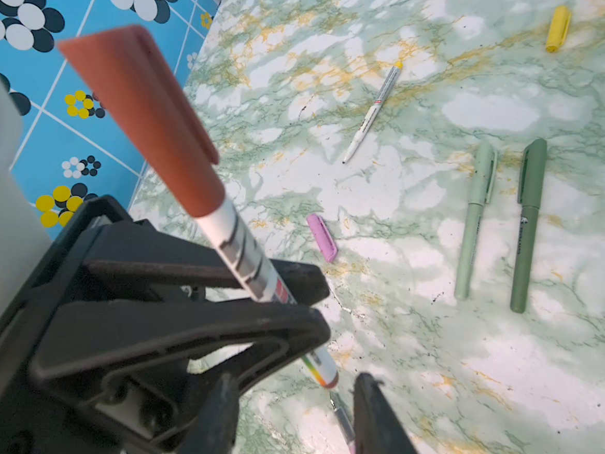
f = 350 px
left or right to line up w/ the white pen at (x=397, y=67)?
Right.
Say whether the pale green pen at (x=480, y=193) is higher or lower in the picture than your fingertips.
Higher.
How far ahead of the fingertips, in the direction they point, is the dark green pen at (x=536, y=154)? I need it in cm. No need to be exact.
21 cm.
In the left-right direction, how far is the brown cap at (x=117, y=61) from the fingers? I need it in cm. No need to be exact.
Left by 3 cm.
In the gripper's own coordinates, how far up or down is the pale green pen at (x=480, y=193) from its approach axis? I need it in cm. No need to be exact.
Down by 5 cm.
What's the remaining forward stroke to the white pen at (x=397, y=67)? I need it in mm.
365 mm.
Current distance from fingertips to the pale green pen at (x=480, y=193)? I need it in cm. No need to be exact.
28 cm.
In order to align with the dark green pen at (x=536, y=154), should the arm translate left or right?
Right.
